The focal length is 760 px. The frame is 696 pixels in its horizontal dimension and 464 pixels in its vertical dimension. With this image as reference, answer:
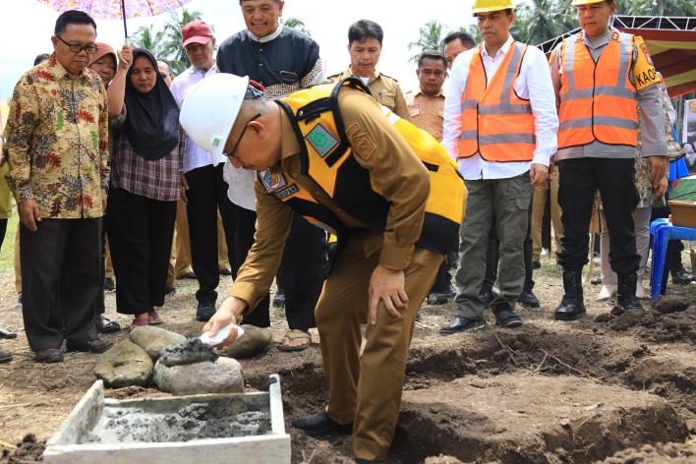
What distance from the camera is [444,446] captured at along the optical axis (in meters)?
3.25

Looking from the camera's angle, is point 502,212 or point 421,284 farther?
point 502,212

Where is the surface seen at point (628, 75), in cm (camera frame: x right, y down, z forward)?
(202, -113, 561)

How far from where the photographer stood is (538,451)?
3103 millimetres

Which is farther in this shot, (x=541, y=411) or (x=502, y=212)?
(x=502, y=212)

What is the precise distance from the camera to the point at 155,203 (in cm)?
561

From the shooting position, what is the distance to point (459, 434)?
3.20 m

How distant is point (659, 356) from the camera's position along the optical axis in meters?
4.45

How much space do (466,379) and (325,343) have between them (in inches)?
48.0

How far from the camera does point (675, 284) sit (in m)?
7.30

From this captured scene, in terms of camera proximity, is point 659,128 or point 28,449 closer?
point 28,449

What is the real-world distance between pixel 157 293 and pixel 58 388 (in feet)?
5.78

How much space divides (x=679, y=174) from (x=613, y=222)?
3388 mm

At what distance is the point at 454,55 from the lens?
7688 millimetres

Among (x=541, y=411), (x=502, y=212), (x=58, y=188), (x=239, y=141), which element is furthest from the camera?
(x=502, y=212)

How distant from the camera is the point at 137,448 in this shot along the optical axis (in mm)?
2459

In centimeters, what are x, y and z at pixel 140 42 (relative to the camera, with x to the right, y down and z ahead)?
(-1214, -1105, 4372)

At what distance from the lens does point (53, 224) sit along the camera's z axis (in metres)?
4.62

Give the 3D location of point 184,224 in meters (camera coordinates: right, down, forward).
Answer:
(-1.75, -0.08, 8.05)

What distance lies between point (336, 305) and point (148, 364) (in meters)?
1.49

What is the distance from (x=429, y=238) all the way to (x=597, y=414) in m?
1.10

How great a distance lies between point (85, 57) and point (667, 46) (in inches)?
468

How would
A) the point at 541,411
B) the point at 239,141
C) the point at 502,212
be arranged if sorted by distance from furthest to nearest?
the point at 502,212 → the point at 541,411 → the point at 239,141
